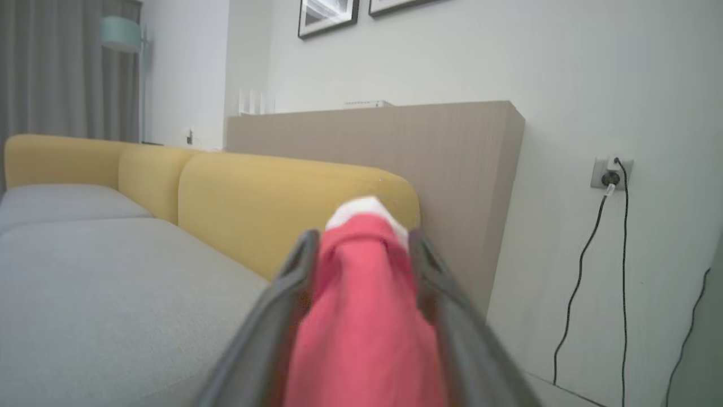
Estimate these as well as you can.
Out of point x=156, y=285 and the wooden panel located at x=395, y=135, which one is the farther away?
(A) the wooden panel located at x=395, y=135
(B) point x=156, y=285
A
depth from camera for point x=264, y=103
(A) 554.9 cm
(B) 1002.0 cm
(C) 307.2 cm
(D) 170.1 cm
D
What's the as-the-crow-flies distance from point x=264, y=103 to point x=144, y=120?
(A) 80.8 cm
(B) 38.1 cm
(C) 171.2 cm
C
Answer this for the image: point x=144, y=120 closer to the camera than point x=116, y=29?
(A) Yes
(B) No
B
What's the distance between point x=435, y=294 and the wooden panel located at x=395, y=135?
(A) 88.5 cm
(B) 44.5 cm
(C) 176.0 cm
(D) 349.9 cm
A
From the camera's viewpoint, is point x=515, y=210 closer in than point x=435, y=294?
(A) Yes
(B) No
B
